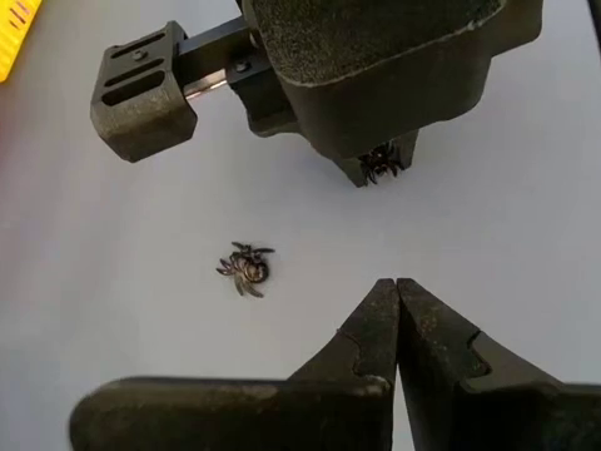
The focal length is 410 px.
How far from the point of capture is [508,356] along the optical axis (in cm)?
6.1

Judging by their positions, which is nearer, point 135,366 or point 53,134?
point 135,366

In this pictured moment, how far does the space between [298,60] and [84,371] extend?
0.690 ft

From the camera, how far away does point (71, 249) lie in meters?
0.24

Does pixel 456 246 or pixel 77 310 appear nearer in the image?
pixel 456 246

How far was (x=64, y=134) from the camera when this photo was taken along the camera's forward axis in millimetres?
263

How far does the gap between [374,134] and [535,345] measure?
5.66 inches

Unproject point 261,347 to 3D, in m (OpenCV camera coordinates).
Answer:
(-0.019, 0.061, 0.204)

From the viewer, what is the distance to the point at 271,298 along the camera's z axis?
0.21m

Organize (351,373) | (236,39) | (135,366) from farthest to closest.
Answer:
(135,366)
(236,39)
(351,373)

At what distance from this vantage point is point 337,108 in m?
0.08

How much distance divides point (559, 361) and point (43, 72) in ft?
1.12

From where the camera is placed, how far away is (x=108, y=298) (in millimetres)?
229

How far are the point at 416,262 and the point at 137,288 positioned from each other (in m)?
0.15

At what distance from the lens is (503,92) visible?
0.21 m

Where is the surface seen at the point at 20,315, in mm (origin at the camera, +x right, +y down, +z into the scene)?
(-153, 49, 238)

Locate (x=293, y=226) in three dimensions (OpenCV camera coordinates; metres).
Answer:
(-0.003, 0.000, 0.216)

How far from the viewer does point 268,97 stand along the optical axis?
14.7 cm

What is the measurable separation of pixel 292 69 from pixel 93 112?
0.289 feet

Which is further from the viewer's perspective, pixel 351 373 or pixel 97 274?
pixel 97 274

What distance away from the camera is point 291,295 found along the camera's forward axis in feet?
0.68

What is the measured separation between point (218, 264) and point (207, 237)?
0.02 metres

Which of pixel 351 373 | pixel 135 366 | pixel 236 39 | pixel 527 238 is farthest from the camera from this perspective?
pixel 135 366
